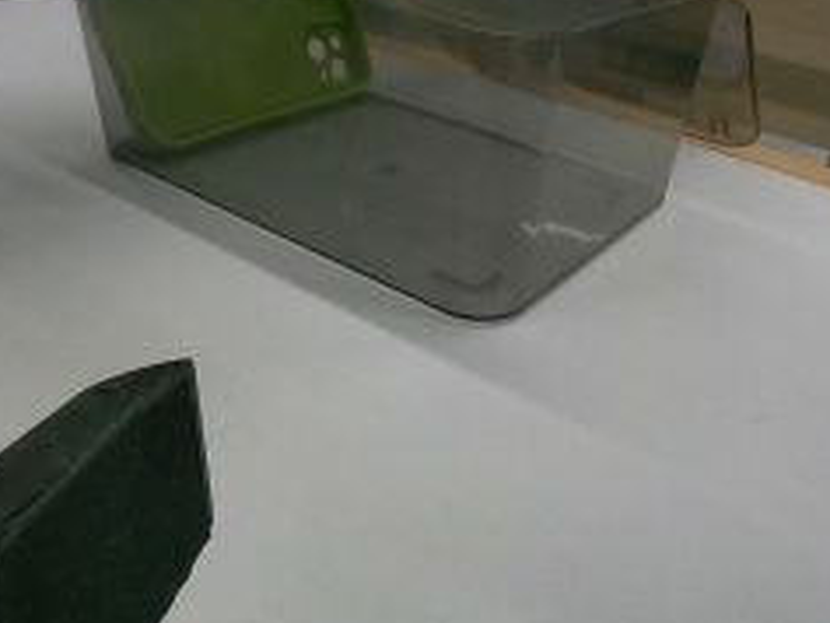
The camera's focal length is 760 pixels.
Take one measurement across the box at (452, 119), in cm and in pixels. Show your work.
True size ~ 33.3 cm
Opposite edges: (103, 119), (751, 119)
Size in the image = 751 - 103 = 648 px
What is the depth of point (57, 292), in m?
0.259
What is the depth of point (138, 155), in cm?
33.6
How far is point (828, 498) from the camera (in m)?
0.215
